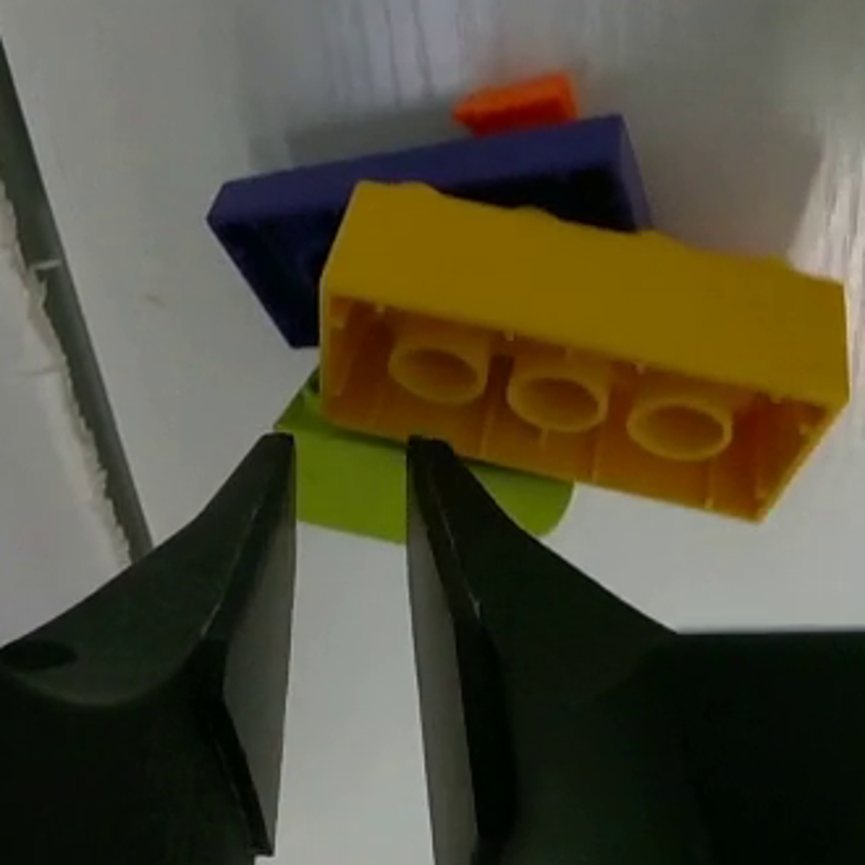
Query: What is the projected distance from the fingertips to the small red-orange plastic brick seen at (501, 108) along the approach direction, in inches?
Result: 1.5in.
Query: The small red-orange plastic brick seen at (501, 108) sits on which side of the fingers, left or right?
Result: Right.
